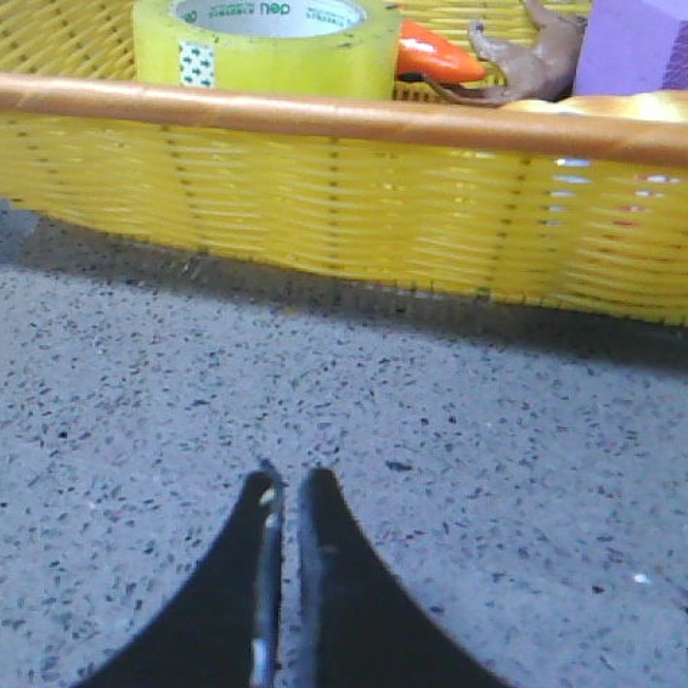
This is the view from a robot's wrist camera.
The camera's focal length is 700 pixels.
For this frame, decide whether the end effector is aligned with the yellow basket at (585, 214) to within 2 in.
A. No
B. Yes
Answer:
A
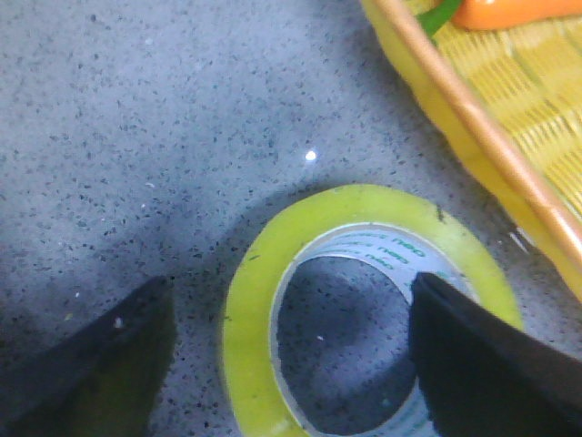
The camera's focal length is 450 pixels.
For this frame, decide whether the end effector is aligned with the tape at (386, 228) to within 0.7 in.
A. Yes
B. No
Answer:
B
